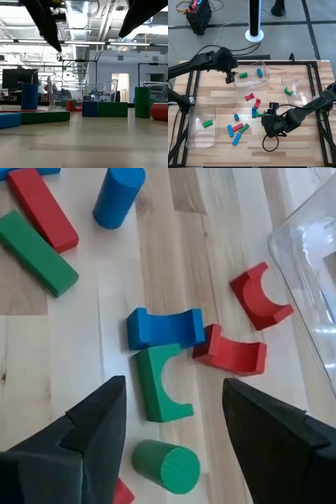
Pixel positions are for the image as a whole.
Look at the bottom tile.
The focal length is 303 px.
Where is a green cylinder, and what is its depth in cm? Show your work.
Pixel: (165, 467)
Edges: (157, 483), (176, 445)
Apparent size = √((176 - 157)² + (483 - 445)²) = 42 px
Actual size ≈ 2.8 cm
Distance from the camera = focal length · actual size / apparent size = 303 · 2.8 / 42 = 20.2 cm
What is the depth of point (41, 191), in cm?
25.4
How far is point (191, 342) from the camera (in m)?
0.26
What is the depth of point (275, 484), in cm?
6.9
